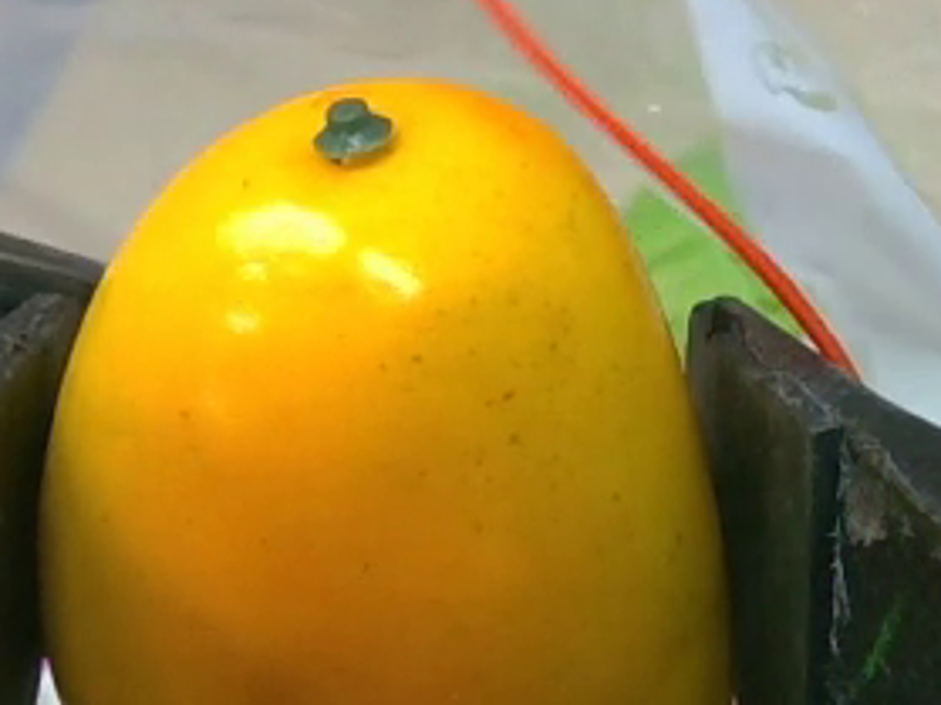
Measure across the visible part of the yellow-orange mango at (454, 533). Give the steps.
Actual size ≈ 5.9 cm
Endpoints: (41, 559), (714, 518)
Size in pixels = √((714 - 41)² + (559 - 518)²) = 674 px
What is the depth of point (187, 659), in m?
0.103
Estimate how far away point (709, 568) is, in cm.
11.6
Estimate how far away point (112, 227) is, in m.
0.558
